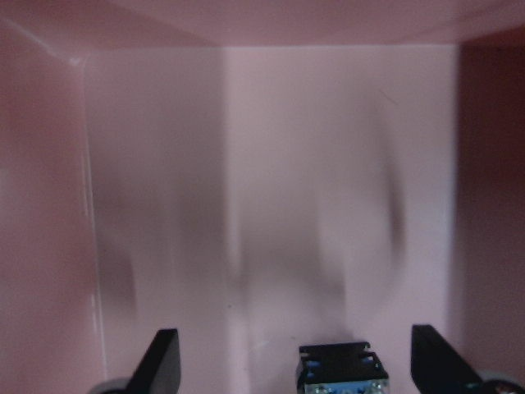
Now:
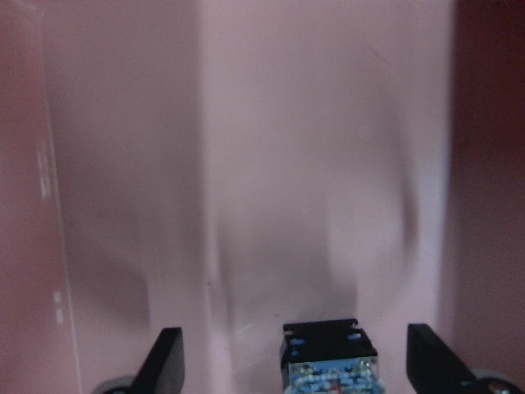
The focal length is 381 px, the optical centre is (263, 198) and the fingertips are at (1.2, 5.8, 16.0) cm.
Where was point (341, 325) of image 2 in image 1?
[354, 348]
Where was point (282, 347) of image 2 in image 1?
[299, 368]
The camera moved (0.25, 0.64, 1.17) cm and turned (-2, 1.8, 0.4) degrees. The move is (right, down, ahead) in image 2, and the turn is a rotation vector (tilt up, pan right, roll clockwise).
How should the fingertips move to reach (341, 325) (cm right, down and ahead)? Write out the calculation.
Match in image 1: (354, 348)
Lens distortion: small
With the camera's turn undone = (354, 348) rotated by (2, -1.8, -0.4) degrees = (341, 331)
Shift in y = 331 - 325 = 6 px, too small to triangulate
Estimated depth ~ 14.6 cm
Right of the camera = (x - centre x) * depth / focal length = (341 - 263) * 14.6 / 381 = 3.0 cm
Down from the camera = (y - centre y) * depth / focal length = (325 - 198) * 14.6 / 381 = 4.9 cm
From the fingertips = (right, down, depth) - fingertips = (3.0, 4.9, 14.6) - (1.2, 5.8, 16.0) = (1.8, -0.9, -1.4) cm
Is that point where the fingertips would close? maybe
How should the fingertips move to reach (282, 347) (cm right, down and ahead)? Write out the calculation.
Match in image 1: (299, 368)
Lens distortion: small
With the camera's turn undone = (299, 368) rotated by (2, -1.8, -0.4) degrees = (288, 352)
Shift in x = 288 - 282 = 6 px, too small to triangulate
Estimated depth ~ 13.9 cm
Right of the camera = (x - centre x) * depth / focal length = (282 - 263) * 13.9 / 381 = 0.7 cm
Down from the camera = (y - centre y) * depth / focal length = (347 - 198) * 13.9 / 381 = 5.4 cm
From the fingertips = (right, down, depth) - fingertips = (0.7, 5.4, 13.9) - (1.2, 5.8, 16.0) = (-0.5, -0.4, -2.1) cm
Is that point where the fingertips would close? yes
